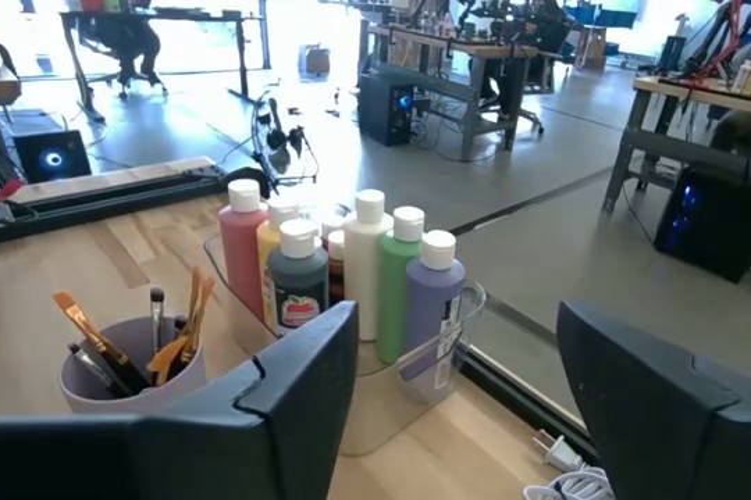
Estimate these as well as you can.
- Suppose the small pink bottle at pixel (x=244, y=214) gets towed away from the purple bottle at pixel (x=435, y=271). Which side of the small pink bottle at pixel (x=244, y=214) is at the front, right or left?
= left
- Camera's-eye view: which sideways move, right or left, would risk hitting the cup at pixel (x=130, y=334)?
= left
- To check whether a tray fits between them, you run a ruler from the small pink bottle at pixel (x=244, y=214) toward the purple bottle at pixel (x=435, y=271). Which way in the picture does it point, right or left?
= right
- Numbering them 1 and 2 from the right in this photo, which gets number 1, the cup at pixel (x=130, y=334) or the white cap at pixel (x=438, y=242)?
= the white cap
